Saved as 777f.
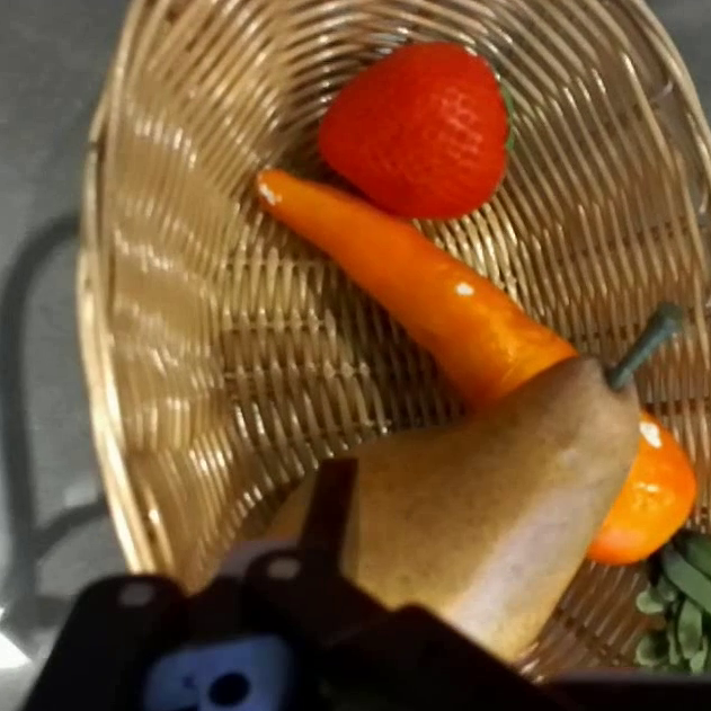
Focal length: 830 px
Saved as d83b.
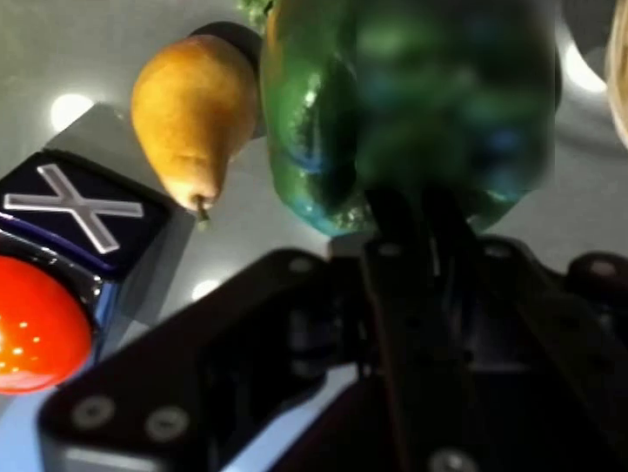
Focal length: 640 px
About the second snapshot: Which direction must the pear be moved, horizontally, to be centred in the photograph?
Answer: right
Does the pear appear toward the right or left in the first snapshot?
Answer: right
